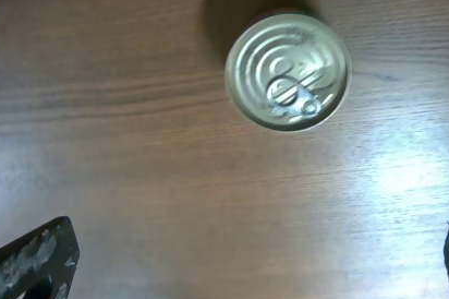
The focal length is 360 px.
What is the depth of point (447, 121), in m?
0.27
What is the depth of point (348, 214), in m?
0.30
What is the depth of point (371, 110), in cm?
26.2
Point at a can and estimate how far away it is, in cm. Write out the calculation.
Pixel: (288, 73)
Edges: (245, 115), (330, 30)
Size in pixels = sqrt((330 - 245)**2 + (115 - 30)**2) = 120 px
Actual size ~ 7.4 cm
Depth = focal length * actual size / size in pixels = 360 * 7.4 / 120 = 22.2 cm
